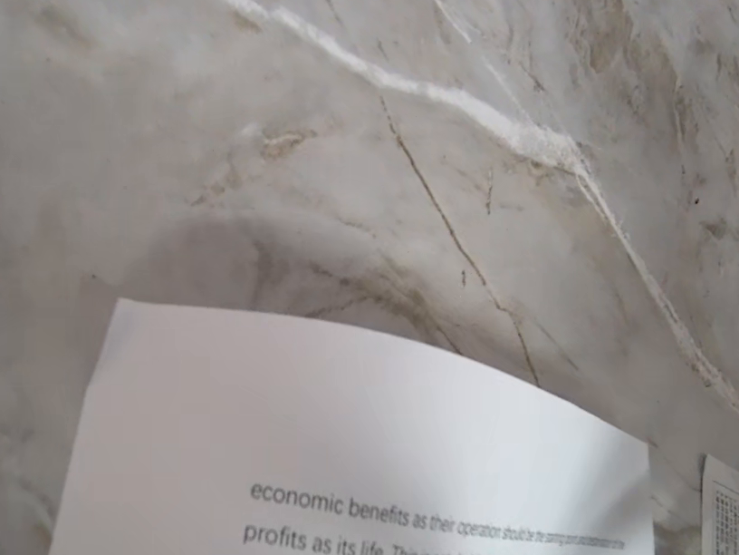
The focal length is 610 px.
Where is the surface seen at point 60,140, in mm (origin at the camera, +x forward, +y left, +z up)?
(114, 60, 24)

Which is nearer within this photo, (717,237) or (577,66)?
(577,66)

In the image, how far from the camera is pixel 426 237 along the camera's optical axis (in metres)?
0.176

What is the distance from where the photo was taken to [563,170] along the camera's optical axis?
23.2cm

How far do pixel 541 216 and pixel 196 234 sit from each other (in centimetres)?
12.8

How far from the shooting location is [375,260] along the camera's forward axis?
0.162m

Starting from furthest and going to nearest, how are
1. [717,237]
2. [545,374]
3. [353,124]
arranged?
1. [717,237]
2. [545,374]
3. [353,124]

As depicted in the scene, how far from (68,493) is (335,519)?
60 millimetres

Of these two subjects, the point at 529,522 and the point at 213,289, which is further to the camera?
the point at 529,522

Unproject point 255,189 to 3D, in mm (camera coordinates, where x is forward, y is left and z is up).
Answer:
(142, 27, 18)

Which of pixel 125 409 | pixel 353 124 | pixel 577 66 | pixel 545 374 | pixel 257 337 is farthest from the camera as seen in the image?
pixel 577 66

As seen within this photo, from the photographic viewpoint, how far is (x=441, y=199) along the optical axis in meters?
0.184

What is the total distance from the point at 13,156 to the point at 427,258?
106mm

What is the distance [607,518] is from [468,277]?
0.090 meters

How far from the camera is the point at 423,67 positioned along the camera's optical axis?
193 mm

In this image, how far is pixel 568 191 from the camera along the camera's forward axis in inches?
9.08

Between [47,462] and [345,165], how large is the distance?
9.9 cm

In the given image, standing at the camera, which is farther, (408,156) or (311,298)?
(408,156)

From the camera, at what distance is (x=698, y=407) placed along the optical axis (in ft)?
0.858

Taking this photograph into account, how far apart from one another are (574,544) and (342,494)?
9.1cm

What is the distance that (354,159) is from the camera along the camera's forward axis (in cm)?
16.5

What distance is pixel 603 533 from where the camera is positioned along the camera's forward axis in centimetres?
20.0

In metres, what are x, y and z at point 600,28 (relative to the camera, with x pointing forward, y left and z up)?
(0.274, -0.088, 0.089)
